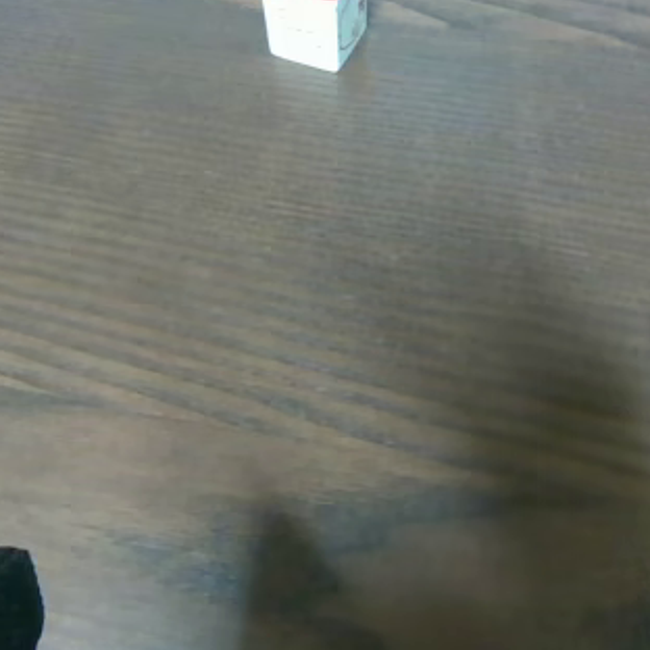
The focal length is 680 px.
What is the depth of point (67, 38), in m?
0.273
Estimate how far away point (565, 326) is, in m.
0.205
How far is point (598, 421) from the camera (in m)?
0.191
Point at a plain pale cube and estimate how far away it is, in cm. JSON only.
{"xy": [311, 30], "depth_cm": 24.7}
